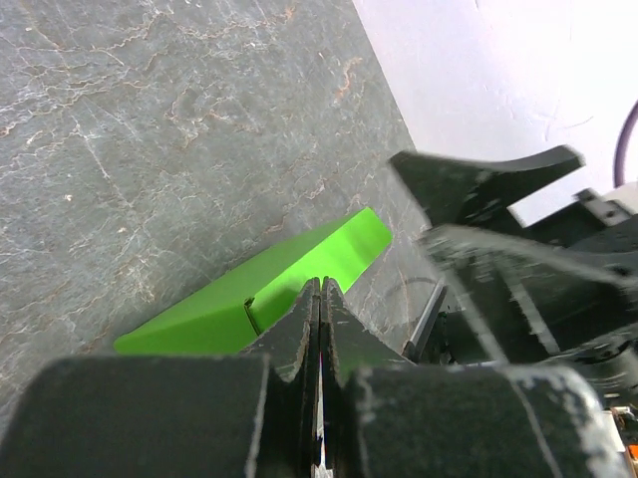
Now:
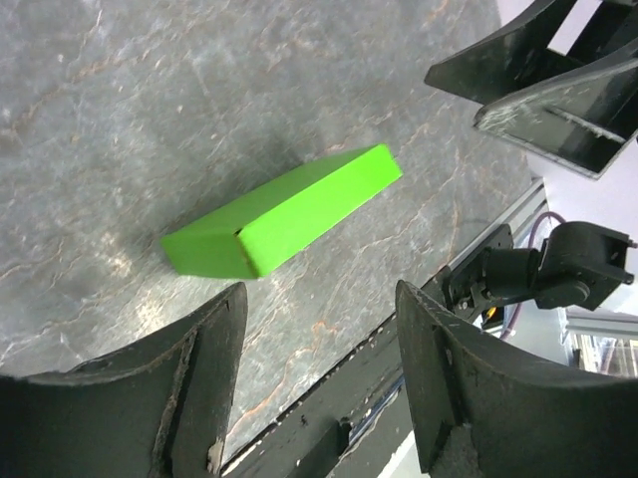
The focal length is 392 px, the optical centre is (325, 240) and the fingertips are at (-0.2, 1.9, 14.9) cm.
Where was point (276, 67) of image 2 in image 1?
[193, 143]
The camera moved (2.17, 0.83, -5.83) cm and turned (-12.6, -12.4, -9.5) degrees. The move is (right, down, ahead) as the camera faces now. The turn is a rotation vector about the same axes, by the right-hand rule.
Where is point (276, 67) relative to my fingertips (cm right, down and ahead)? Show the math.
In image 1: (193, 143)
Lens distortion: small
Corrected for the turn = (193, 143) rotated by (12.6, 12.4, 9.5) degrees = (301, 37)
Parallax in y = 37 − 67 = -30 px
Pixels from centre = 37 − 240 = -203 px
Depth = (focal length × move down − pixels from centre × move ahead) ÷ parallax = (392 × 0.83 − (-203) × (-5.83)) ÷ (-30) = (325.36 − 1183.49) ÷ (-30) = -858.13 ÷ (-30) = 28.6 cm
Right of the camera = (x − centre x) × depth ÷ focal length = (276 − 325) × 28.6 ÷ 392 = -3.6 cm
Down from the camera = (y − centre y) × depth ÷ focal length = (67 − 240) × 28.6 ÷ 392 = -12.6 cm
Offset = (right, down, depth) − fingertips = (-3.6, -12.6, 28.6) − (-0.2, 1.9, 14.9) = (-3.4, -14.5, 13.7) cm
Would the fingertips close on that exact spot? no
